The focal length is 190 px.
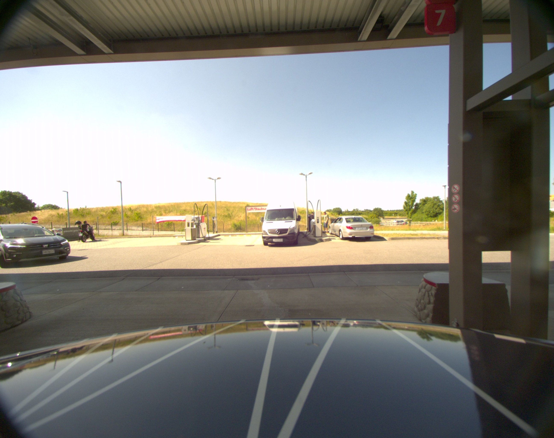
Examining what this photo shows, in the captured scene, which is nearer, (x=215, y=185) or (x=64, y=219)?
(x=215, y=185)

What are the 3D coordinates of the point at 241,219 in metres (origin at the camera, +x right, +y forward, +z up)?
(-7.70, 40.80, 0.34)

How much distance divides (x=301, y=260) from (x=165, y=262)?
17.9 ft

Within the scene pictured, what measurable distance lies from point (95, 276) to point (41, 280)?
1.51 meters

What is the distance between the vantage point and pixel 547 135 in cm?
196

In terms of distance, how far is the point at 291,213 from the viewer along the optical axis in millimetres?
12356

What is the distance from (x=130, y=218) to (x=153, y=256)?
135 feet

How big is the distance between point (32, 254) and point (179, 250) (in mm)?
5115

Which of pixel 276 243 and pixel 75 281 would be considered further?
pixel 276 243

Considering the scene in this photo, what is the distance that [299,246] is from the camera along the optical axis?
1097cm

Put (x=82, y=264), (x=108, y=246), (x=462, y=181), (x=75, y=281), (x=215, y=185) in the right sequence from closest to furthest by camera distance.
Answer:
(x=462, y=181) → (x=75, y=281) → (x=82, y=264) → (x=108, y=246) → (x=215, y=185)

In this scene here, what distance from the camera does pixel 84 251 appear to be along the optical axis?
1188cm

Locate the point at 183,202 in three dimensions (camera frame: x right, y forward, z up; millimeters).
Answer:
(-28171, 58253, 5454)

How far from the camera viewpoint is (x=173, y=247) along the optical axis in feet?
38.8

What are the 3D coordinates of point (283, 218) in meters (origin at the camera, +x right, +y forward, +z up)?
(0.36, 12.39, 0.14)

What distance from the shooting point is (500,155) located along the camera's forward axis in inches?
85.1

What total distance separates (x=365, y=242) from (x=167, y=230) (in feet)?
109

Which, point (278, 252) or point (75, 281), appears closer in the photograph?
point (75, 281)

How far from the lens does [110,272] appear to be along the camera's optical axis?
649 cm

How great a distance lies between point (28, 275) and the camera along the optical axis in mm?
6521

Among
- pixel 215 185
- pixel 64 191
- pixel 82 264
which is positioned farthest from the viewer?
pixel 64 191

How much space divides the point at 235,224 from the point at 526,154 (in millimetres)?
35439

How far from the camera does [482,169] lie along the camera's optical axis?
2.18m
